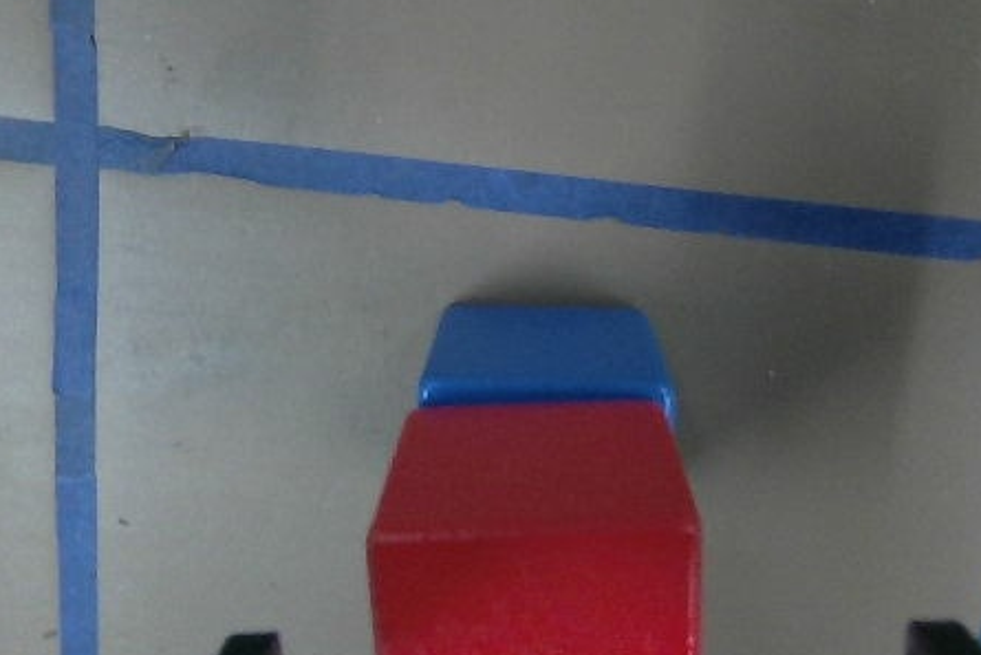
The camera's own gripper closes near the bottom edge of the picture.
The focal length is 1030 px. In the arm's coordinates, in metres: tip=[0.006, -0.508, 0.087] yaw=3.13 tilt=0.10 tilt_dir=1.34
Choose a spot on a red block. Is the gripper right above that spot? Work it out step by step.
Red block: at (534, 534)
Where the gripper would land: (586, 651)
Offset right in the picture: about -0.007 m
Offset up in the picture: about 0.022 m
Picture right, in the arm's axes = (cos(yaw), sin(yaw)) = (cos(3.13), sin(3.13)) = (-1.000, 0.012)
Picture up, in the arm's axes = (-sin(yaw), cos(yaw)) = (-0.012, -1.000)
Move = offset right * picture right + offset up * picture up = -0.007 * (-1.000, 0.012) + 0.022 * (-0.012, -1.000) = (0.007, -0.022) m
New position = tip + move = (0.006, -0.508) + (0.007, -0.022) = (0.013, -0.530) m
Length of the move = sqrt(0.007^2 + (-0.022)^2) = 0.023 m
Lined up (within 0.02 m)? 0.023 >= 0.02, so no
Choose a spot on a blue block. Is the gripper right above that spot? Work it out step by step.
Blue block: at (499, 353)
Where the gripper would land: (586, 651)
Offset right in the picture: about -0.014 m
Offset up in the picture: about 0.033 m
Picture right, in the arm's axes = (cos(yaw), sin(yaw)) = (cos(3.13), sin(3.13)) = (-1.000, 0.012)
Picture up, in the arm's axes = (-sin(yaw), cos(yaw)) = (-0.012, -1.000)
Move = offset right * picture right + offset up * picture up = -0.014 * (-1.000, 0.012) + 0.033 * (-0.012, -1.000) = (0.014, -0.033) m
New position = tip + move = (0.006, -0.508) + (0.014, -0.033) = (0.020, -0.541) m
Length of the move = sqrt(0.014^2 + (-0.033)^2) = 0.036 m
Lined up (within 0.02 m)? 0.036 >= 0.02, so no
